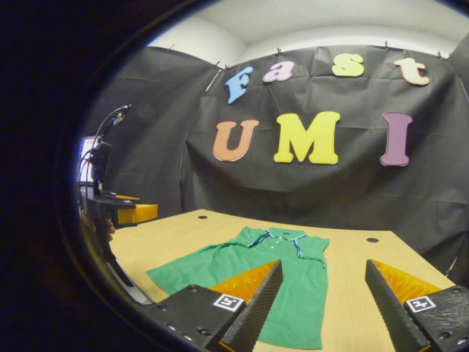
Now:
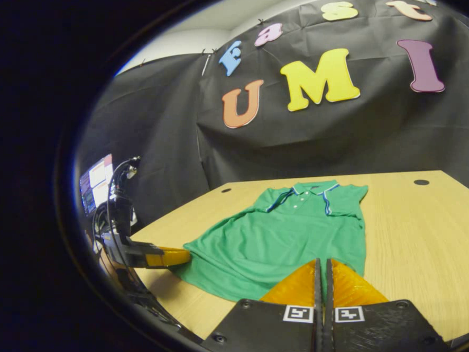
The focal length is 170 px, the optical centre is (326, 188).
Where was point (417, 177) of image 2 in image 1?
[370, 235]
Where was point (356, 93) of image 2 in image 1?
[334, 160]
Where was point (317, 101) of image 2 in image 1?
[300, 159]
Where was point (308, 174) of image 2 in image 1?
[279, 221]
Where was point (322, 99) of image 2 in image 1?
[305, 158]
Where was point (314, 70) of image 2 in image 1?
[306, 128]
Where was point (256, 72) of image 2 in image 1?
[255, 111]
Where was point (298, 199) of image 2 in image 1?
[273, 241]
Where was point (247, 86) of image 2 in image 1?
[243, 122]
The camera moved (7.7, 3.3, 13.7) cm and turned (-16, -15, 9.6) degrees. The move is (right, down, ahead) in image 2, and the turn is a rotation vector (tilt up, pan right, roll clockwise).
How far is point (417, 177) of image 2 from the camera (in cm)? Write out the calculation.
In image 1: (370, 235)
Lens distortion: too large to triangulate
Estimated depth ≈ 56.5 cm
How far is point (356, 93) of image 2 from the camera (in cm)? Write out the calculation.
In image 1: (334, 160)
Lens distortion: too large to triangulate
Estimated depth ≈ 56.8 cm
